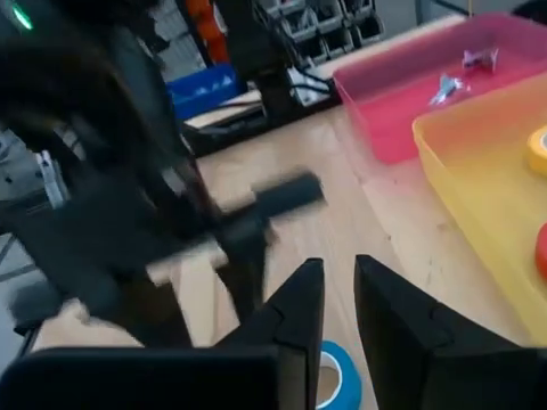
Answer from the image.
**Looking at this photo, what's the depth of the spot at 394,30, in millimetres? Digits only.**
2701

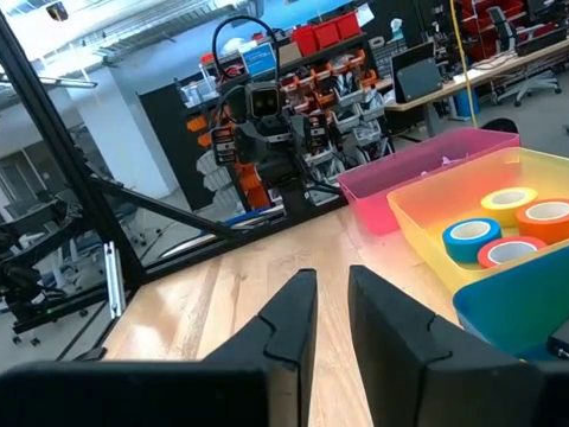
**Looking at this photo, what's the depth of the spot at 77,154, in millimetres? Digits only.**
707

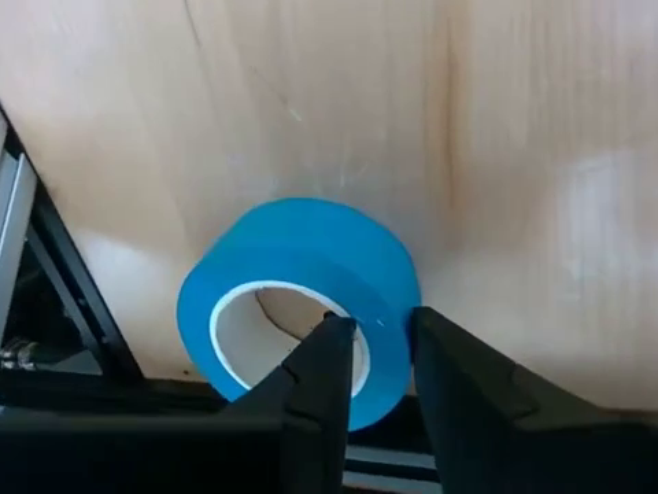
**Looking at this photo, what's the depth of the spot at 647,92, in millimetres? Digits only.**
72

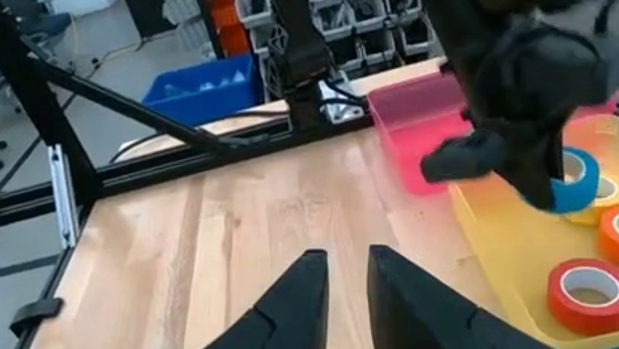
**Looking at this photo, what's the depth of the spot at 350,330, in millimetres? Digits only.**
441

